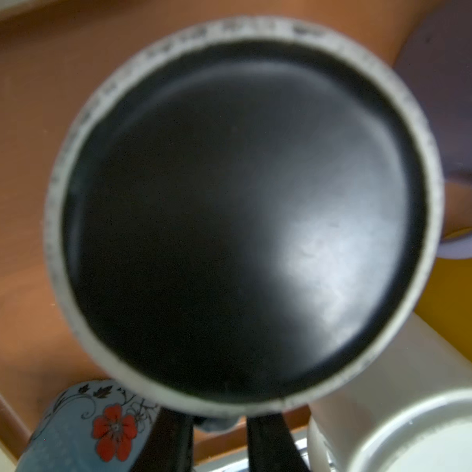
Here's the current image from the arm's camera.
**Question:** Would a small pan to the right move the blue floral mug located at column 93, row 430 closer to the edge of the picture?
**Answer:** Yes

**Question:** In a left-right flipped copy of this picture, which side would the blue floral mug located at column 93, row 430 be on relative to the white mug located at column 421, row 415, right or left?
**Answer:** Right

